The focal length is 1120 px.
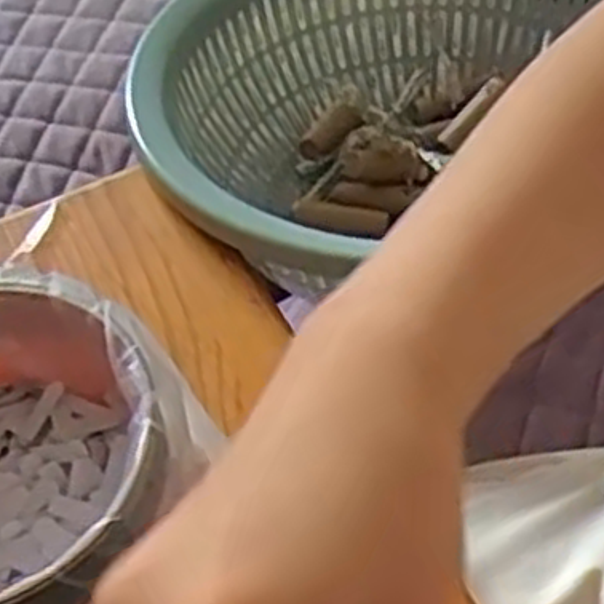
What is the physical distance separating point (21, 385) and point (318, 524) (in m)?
0.223

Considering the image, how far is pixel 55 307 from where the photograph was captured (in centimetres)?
37.3

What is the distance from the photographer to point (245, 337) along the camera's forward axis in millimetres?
452

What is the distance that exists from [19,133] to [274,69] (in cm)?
15.9

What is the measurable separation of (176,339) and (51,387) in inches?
2.92

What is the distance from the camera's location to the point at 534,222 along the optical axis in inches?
11.33

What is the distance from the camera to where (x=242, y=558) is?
20.1 cm

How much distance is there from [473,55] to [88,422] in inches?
14.95

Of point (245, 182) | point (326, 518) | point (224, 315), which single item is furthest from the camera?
point (245, 182)

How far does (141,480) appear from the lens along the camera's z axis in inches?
12.83

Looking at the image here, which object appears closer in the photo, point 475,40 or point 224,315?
point 224,315

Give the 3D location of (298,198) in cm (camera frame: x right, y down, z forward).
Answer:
(-0.2, -5.9, 63.8)

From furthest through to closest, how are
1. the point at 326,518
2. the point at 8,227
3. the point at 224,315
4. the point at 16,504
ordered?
the point at 8,227
the point at 224,315
the point at 16,504
the point at 326,518

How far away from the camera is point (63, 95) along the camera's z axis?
2.289 ft

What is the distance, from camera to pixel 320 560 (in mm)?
201

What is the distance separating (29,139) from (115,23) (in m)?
0.105

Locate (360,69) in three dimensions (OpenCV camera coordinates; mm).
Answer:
(36, -142, 678)

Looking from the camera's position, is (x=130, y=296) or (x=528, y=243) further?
(x=130, y=296)

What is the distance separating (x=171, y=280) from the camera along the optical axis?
0.478 metres

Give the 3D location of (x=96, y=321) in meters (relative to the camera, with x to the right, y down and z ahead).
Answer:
(-0.067, 0.006, 0.368)

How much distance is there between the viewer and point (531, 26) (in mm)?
653

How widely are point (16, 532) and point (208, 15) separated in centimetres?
32.6

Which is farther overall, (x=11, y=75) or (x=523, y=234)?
(x=11, y=75)
